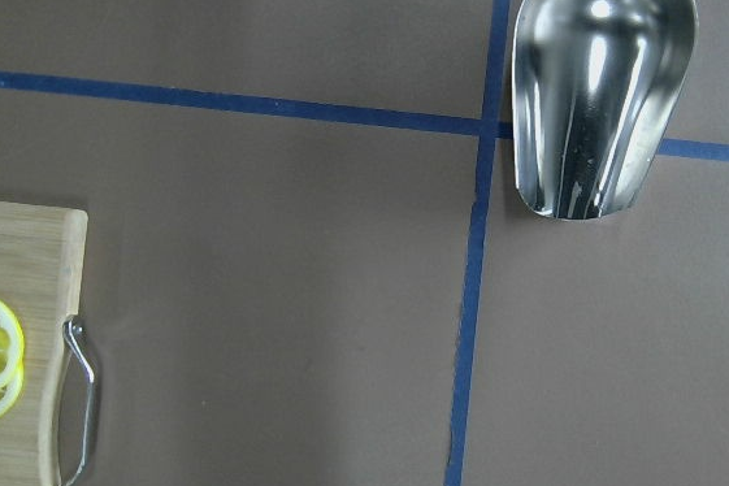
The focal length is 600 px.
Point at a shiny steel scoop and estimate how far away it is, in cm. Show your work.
Location: (607, 22)
Edge pixels: (513, 53), (674, 101)
Span in pixels = √((674 − 513)² + (101 − 53)²) = 168 px
Physical span ≈ 9.2 cm
Depth = focal length × physical span / span in pixels = 600 × 9.2 / 168 = 32.9 cm
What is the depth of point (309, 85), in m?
0.351
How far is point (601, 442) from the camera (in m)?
0.356
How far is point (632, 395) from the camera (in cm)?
35.7
